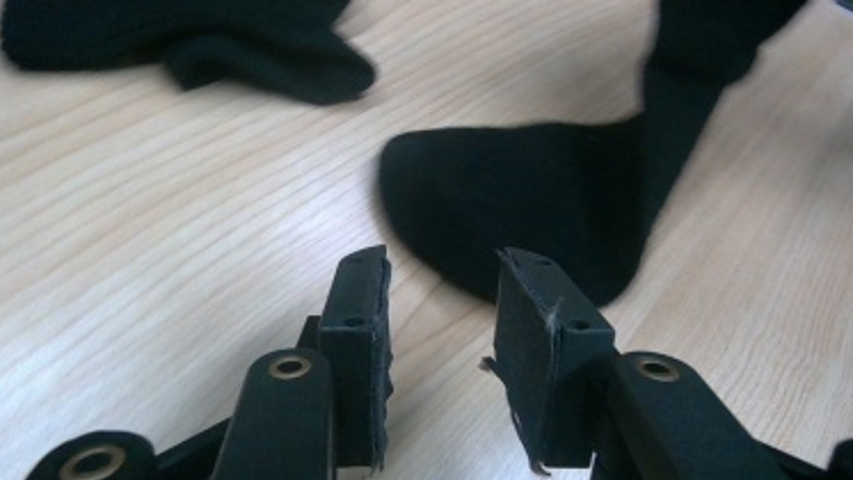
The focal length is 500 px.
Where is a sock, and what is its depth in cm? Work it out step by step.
Location: (264, 42)
Edge pixels: (3, 52), (353, 52)
Apparent size = 353 - 3 = 350 px
Actual size ≈ 10.9 cm
Distance = focal length × actual size / apparent size = 500 × 10.9 / 350 = 15.6 cm
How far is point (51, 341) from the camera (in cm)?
11.7
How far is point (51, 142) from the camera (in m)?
0.14
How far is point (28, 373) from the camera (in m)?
0.11
